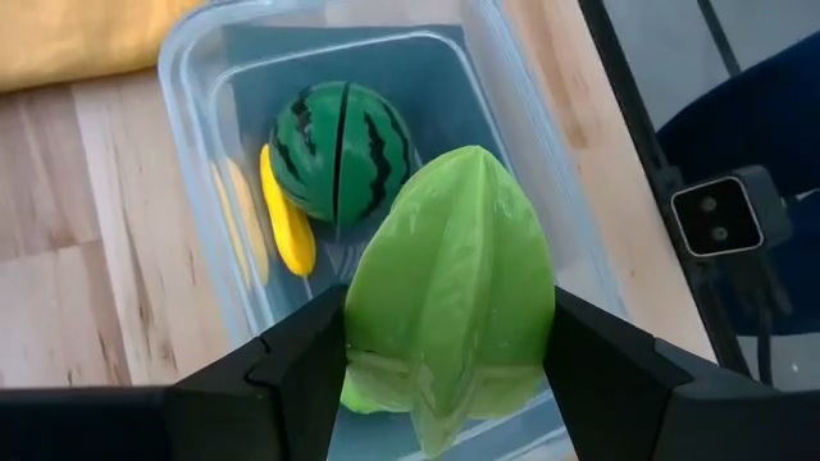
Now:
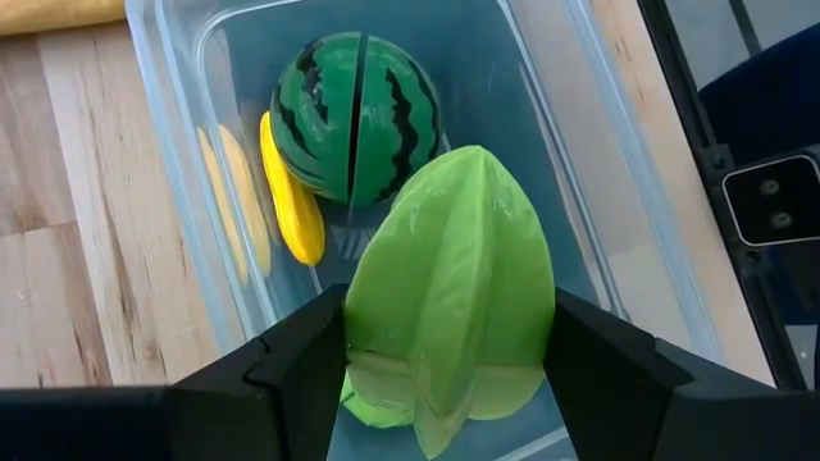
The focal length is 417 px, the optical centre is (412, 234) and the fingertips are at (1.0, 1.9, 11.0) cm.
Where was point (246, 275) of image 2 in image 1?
[250, 282]
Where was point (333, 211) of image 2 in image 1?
[322, 230]
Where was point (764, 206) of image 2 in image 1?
[705, 222]
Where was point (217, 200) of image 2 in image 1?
[227, 220]
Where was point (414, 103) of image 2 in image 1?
[387, 140]
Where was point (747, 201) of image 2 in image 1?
[692, 217]
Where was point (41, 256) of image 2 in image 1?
[71, 270]
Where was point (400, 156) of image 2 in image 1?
[376, 183]
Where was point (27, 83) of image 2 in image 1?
[62, 124]
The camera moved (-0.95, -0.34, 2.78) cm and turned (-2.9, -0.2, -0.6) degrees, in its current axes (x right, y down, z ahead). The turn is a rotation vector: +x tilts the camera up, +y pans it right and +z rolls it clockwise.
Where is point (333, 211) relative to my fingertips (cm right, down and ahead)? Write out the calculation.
In image 1: (322, 230)
Lens distortion: small
With the camera's turn undone = (322, 230) rotated by (2.9, 0.2, 0.6) degrees = (324, 208)
Disparity in x = 324 - 333 = -9 px, too small to triangulate
Estimated depth: about 18.4 cm
Right of the camera = (x - centre x) * depth / focal length = (333 - 412) * 18.4 / 417 = -3.5 cm
Down from the camera = (y - centre y) * depth / focal length = (211 - 234) * 18.4 / 417 = -1.0 cm
Offset = (right, down, depth) - fingertips = (-3.5, -1.0, 18.4) - (1.0, 1.9, 11.0) = (-4.5, -2.9, 7.4) cm
Between the fingers? no
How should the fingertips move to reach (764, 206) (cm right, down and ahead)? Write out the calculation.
In image 1: (705, 222)
Lens distortion: small
With the camera's turn undone = (705, 222) rotated by (2.9, 0.2, 0.6) degrees = (708, 204)
Disparity in x = 708 - 764 = -56 px
Pixels from centre = 708 - 412 = 296 px
Depth = (focal length * move right - pixels from centre * move ahead) / disparity = (417 * (-0.95) - 296 * 2.78) / (-56) = (-396.15 - 822.88) / (-56) = -1219.03 / (-56) = 21.8 cm
Right of the camera: about 18.7 cm
Down from the camera: about -1.5 cm
Offset = (right, down, depth) - fingertips = (18.7, -1.5, 21.8) - (1.0, 1.9, 11.0) = (17.7, -3.4, 10.8) cm
Between the fingers? no
